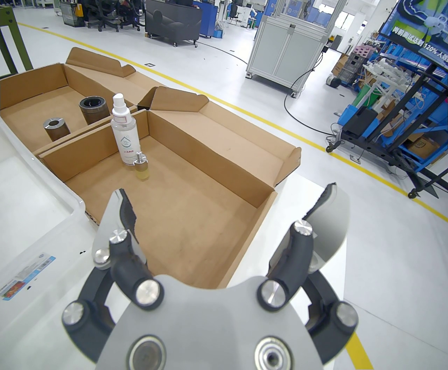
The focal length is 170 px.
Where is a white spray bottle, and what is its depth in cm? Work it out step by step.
Location: (125, 136)
Opposite edges: (113, 133), (136, 126)
Apparent size = √((136 - 113)² + (133 - 126)²) = 24 px
Physical size ≈ 4.1 cm
Distance = focal length · physical size / apparent size = 170 · 4.1 / 24 = 29.0 cm
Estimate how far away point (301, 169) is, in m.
1.458
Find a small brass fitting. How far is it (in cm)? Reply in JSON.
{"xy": [141, 169], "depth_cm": 31.3}
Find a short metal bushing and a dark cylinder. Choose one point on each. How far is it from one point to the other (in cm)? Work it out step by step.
Short metal bushing: at (54, 128), depth ≈ 30.9 cm
Dark cylinder: at (93, 110), depth ≈ 33.7 cm
Difference across the image ≈ 7.4 cm
Depth difference = 33.7 - 30.9 = 2.8 cm
Straight-line distance = √(difference across the image² + depth difference²) = √(7.4² + 2.8²) = 7.9 cm
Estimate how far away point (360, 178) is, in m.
1.566
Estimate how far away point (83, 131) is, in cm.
29.8
